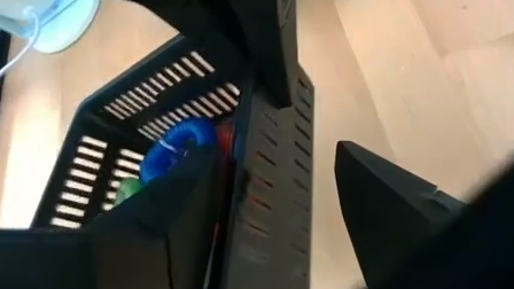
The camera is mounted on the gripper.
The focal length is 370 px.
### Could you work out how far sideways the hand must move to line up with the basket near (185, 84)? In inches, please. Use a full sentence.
The TCP must translate sideways to align with the basket near (185, 84), by 1.6 inches left.

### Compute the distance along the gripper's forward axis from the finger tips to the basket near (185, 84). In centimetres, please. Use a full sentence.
The basket near (185, 84) lies ahead of the gripper tips, along the gripper axis, by 8.5 centimetres.

